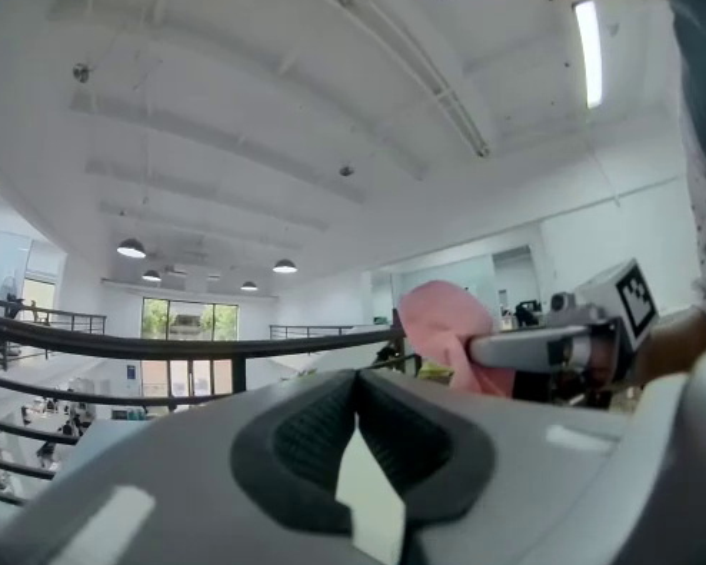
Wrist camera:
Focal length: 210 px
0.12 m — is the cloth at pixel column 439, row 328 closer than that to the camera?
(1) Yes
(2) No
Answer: (2)
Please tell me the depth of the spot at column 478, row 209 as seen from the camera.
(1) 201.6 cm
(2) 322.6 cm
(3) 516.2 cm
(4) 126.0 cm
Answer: (2)
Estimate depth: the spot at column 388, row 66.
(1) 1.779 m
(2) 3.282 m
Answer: (1)
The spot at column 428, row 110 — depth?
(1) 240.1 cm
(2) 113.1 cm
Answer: (1)
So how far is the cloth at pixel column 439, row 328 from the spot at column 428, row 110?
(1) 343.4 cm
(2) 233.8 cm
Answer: (1)
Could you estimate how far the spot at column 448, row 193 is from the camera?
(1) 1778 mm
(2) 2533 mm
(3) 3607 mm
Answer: (3)
